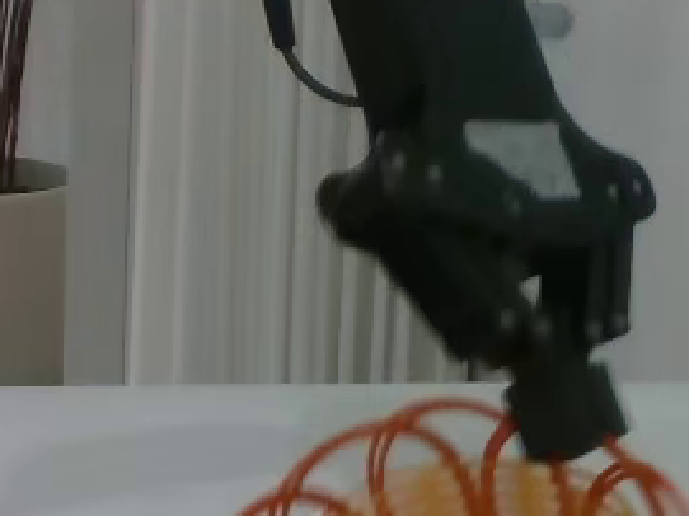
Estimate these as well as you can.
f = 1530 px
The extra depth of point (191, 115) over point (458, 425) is 0.99 m.
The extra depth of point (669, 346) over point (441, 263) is 0.90 m.
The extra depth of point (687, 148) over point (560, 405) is 0.87 m.
